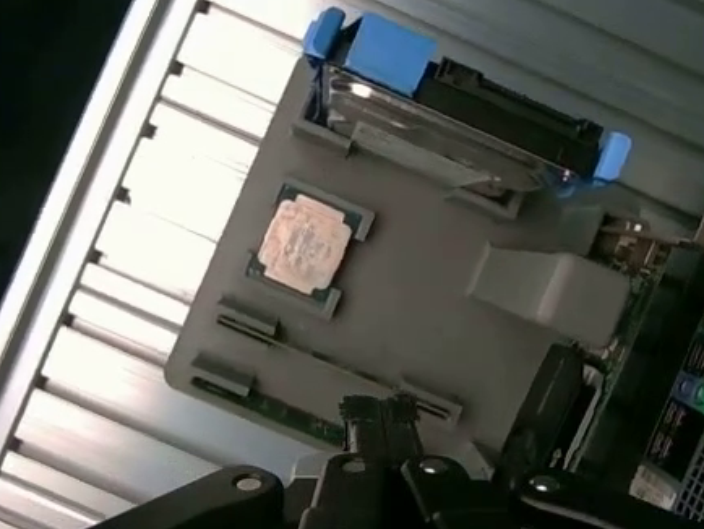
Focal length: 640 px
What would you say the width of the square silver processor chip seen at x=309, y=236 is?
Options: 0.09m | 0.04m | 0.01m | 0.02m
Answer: 0.04m
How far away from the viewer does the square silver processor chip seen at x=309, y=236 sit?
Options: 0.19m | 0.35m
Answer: 0.35m
